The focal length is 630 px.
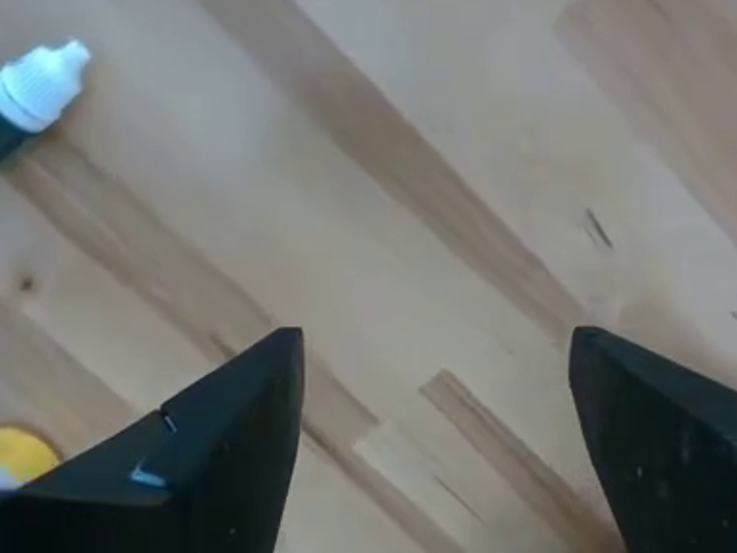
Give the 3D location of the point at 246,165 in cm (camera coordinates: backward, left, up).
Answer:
(-17.5, 3.4, 3.1)

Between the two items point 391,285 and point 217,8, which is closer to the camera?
point 217,8

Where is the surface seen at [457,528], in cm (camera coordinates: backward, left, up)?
(-21.2, -3.0, -8.5)

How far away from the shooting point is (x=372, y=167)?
17.2cm

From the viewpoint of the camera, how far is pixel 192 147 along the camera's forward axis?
0.175m

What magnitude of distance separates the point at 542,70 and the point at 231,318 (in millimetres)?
114

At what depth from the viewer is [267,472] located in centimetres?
8.5

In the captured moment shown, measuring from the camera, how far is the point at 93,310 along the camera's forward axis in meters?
0.201

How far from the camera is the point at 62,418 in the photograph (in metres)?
0.216

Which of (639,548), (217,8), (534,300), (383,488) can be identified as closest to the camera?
(639,548)

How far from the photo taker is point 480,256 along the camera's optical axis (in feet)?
0.588

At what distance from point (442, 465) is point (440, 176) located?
0.308ft

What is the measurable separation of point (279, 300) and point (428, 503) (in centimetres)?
8.5

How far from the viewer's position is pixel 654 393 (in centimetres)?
7.8

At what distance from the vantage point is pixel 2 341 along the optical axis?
0.208 m

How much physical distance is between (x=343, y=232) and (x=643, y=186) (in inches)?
3.33

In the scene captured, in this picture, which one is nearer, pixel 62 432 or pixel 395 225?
pixel 395 225
